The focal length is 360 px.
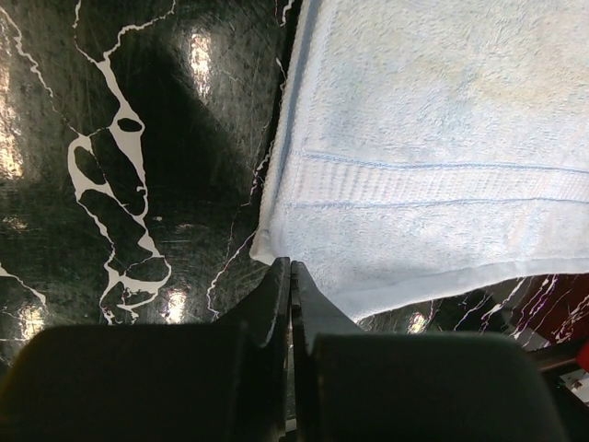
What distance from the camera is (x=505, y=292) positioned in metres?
0.29

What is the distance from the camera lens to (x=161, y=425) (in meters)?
0.03

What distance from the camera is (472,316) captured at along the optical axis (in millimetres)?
292

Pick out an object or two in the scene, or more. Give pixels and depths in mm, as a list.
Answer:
- bare table (139,110): 119 mm
- blue towel (433,138): 167 mm

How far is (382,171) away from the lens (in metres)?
0.17

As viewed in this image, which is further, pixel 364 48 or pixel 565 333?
pixel 565 333

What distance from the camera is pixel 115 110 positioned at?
11.6 centimetres

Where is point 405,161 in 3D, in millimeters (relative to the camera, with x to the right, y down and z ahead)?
(51, -29, 168)

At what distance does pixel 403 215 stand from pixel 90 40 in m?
0.15

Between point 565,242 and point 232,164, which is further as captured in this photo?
point 565,242

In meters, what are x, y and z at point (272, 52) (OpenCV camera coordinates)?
(-0.008, -0.061, 0.126)

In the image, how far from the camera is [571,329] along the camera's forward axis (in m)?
0.41

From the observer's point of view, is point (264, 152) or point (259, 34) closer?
point (259, 34)

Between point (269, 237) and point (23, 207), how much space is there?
0.09 m

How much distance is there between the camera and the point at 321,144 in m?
0.15

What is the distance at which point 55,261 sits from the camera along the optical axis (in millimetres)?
133

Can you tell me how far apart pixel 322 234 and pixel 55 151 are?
4.38 inches
